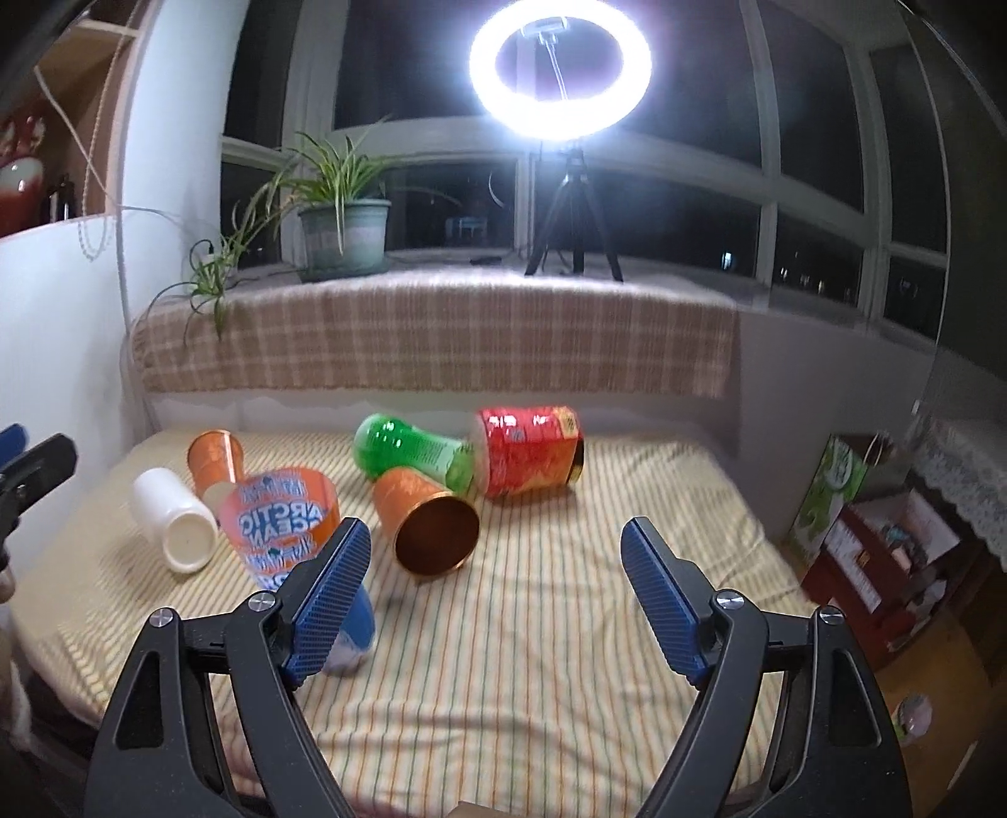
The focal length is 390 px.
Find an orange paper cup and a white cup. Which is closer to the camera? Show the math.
Orange paper cup: at (432, 526), depth ≈ 30.3 cm
White cup: at (176, 521), depth ≈ 22.7 cm
Comparison: 22.7 < 30.3
Closer to the camera: white cup
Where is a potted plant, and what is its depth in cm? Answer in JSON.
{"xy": [323, 183], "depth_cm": 45.0}
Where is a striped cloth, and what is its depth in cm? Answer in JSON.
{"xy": [515, 686], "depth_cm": 19.9}
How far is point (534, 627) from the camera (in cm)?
24.2
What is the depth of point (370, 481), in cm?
39.6
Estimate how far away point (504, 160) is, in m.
0.98
